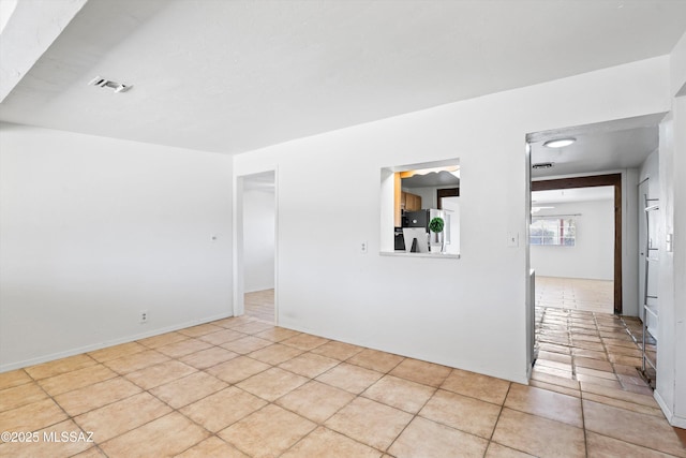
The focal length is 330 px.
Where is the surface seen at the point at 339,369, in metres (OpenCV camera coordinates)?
(-0.04, 1.31, 3.07)

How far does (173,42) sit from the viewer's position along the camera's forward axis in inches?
78.2

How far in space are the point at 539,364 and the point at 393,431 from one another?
1.92m

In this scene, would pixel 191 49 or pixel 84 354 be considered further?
pixel 84 354

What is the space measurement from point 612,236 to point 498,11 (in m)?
10.5

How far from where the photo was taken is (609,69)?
2.37 metres

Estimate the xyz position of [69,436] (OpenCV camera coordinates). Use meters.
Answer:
(-1.75, 1.32, 2.09)

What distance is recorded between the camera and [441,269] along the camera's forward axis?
3.13m

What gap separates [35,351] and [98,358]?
57cm

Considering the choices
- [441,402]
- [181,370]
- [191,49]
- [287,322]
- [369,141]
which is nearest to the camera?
[191,49]

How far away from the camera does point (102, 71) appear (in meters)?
2.30

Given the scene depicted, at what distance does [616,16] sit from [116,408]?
4068 mm

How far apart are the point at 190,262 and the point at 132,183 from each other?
124 cm

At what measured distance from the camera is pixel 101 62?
2.19 m

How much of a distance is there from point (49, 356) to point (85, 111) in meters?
2.51

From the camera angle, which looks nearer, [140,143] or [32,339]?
[32,339]

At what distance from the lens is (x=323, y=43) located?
201 cm

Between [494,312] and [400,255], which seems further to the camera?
[400,255]

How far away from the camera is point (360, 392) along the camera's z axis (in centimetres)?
263

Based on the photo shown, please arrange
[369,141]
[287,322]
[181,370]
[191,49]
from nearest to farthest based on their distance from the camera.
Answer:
1. [191,49]
2. [181,370]
3. [369,141]
4. [287,322]

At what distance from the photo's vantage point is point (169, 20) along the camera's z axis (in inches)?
70.0

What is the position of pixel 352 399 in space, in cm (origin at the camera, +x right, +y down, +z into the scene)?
(7, 131, 252)

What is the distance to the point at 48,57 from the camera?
6.90 ft
